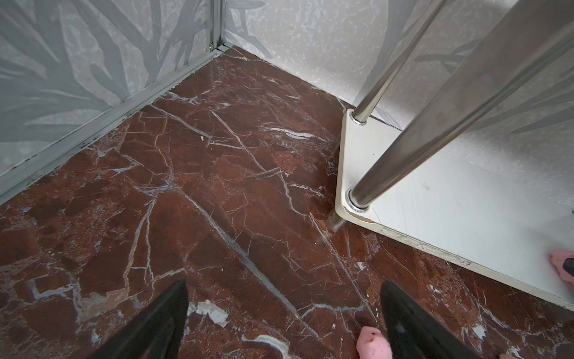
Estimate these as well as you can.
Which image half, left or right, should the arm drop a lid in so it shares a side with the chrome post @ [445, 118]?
right
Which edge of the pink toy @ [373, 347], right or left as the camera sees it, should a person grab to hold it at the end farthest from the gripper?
right
